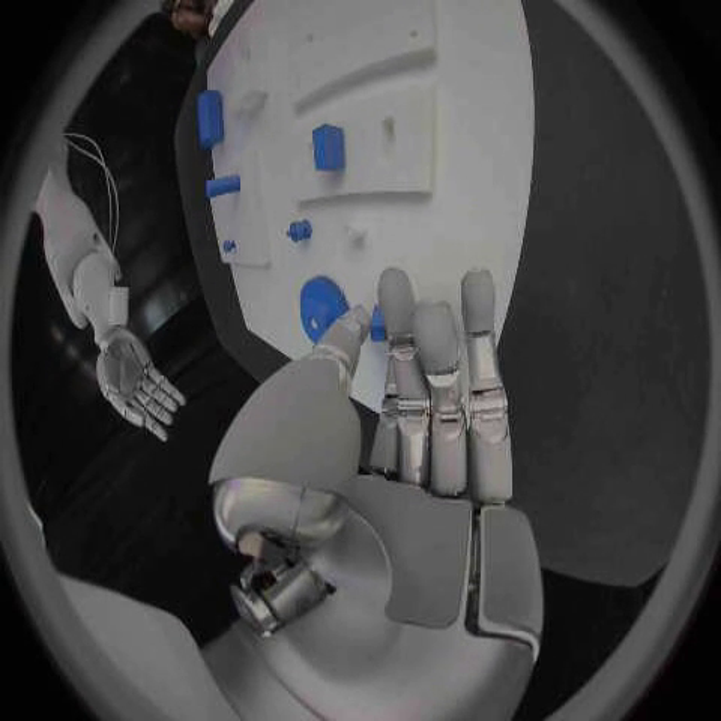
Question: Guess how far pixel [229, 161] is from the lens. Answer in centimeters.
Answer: approximately 16.3 cm

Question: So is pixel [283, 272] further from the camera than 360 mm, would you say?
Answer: no

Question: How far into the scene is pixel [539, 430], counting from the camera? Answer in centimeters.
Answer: approximately 12.8 cm

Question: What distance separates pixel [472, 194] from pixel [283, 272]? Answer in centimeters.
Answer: approximately 18.9 cm

